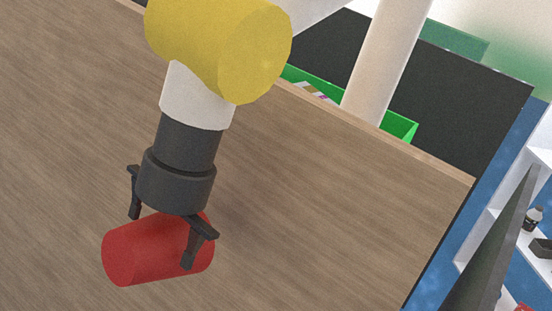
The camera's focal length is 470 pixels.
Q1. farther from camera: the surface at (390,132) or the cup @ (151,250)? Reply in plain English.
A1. The surface at (390,132) is the more distant one.

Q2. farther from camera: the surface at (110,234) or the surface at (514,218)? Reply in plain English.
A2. The surface at (514,218) is the more distant one.

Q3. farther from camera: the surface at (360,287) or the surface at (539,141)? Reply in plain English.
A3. The surface at (539,141) is the more distant one.

